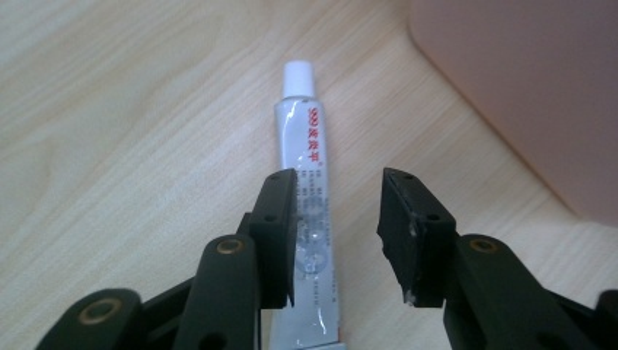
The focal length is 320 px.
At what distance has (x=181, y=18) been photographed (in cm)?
15.2

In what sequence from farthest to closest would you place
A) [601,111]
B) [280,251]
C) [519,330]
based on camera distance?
[601,111], [280,251], [519,330]

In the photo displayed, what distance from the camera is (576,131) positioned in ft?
0.39

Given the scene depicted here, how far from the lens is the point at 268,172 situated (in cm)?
14.7

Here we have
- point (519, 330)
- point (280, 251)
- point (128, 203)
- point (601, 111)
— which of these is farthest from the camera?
point (128, 203)

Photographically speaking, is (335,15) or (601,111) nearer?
(601,111)

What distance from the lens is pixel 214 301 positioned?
2.15 inches

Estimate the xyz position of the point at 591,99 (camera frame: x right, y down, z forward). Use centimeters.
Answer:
(9.4, -2.5, 10.5)

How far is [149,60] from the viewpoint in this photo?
0.15m

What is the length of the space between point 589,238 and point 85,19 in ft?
0.87

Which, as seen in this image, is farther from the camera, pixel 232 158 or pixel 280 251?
pixel 232 158

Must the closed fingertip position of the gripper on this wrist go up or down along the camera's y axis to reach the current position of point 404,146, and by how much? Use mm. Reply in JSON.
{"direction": "up", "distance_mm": 21}

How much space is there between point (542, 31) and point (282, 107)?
0.293 feet

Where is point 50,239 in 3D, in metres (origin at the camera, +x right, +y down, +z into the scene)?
(-0.114, 0.028, 0.138)

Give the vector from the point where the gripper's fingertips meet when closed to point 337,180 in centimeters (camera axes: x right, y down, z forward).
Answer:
(0.4, -0.5, 3.6)

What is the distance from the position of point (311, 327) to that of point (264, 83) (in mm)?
108

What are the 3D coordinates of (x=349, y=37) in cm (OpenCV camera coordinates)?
(2.0, -6.9, 15.7)

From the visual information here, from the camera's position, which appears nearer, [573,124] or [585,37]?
[585,37]

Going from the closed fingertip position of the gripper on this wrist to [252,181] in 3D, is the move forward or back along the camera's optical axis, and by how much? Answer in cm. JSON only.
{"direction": "forward", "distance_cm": 3.3}

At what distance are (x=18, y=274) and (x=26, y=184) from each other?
3.9 cm

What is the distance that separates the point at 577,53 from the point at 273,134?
0.11 meters

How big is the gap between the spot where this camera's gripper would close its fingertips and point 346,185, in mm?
37

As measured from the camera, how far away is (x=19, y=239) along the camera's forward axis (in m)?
0.14

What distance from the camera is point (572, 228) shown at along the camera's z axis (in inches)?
6.10

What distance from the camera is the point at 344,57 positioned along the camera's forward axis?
15.6 centimetres

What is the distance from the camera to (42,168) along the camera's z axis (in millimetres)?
140

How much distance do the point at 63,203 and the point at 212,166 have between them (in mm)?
67
